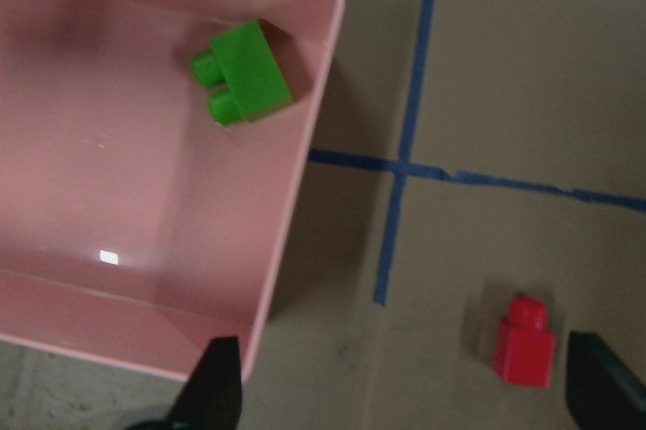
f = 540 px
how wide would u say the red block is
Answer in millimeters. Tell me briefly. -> About 39 mm, judging by the image.
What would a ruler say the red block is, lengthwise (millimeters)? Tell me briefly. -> 59 mm.
